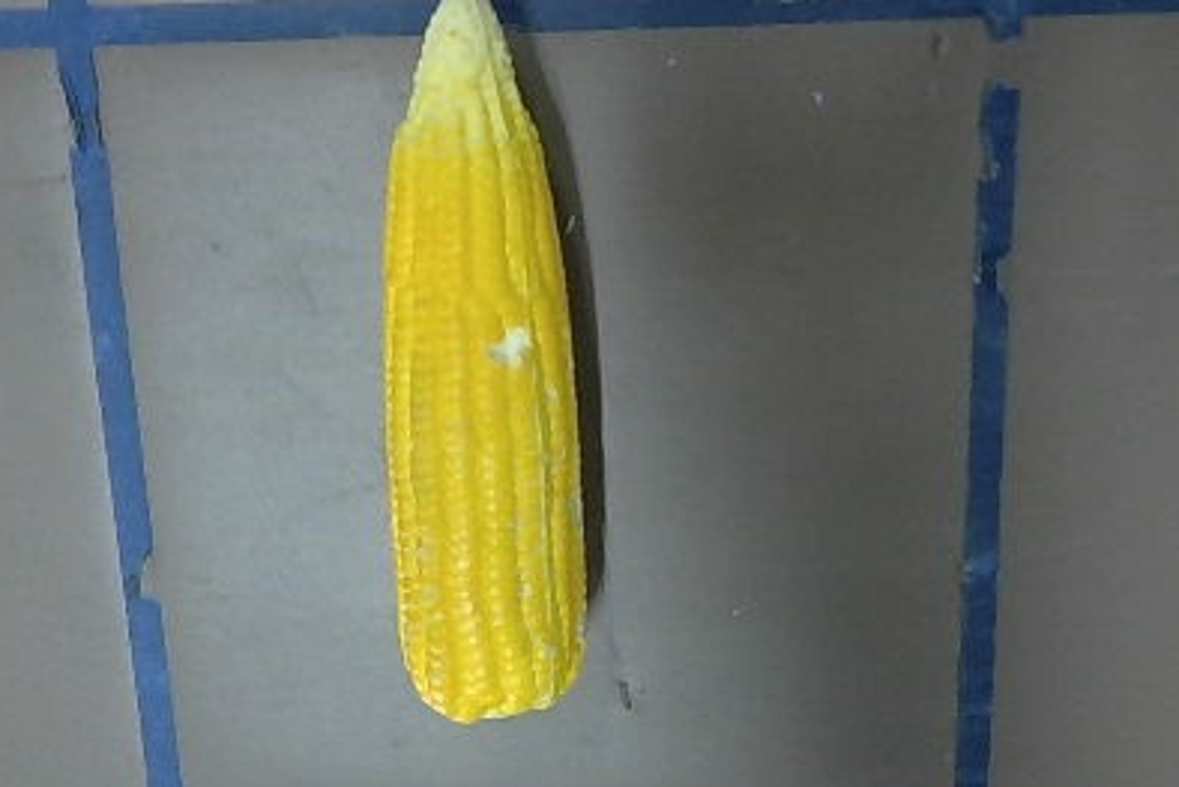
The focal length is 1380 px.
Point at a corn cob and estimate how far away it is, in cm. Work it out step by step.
Location: (480, 375)
Edge pixels: (387, 362), (570, 350)
Size in pixels = √((570 - 387)² + (362 - 350)²) = 183 px
Physical size ≈ 4.5 cm
Depth = focal length × physical size / size in pixels = 1380 × 4.5 / 183 = 33.9 cm
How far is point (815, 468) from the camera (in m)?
0.383
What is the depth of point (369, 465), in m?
0.383
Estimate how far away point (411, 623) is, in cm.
35.9
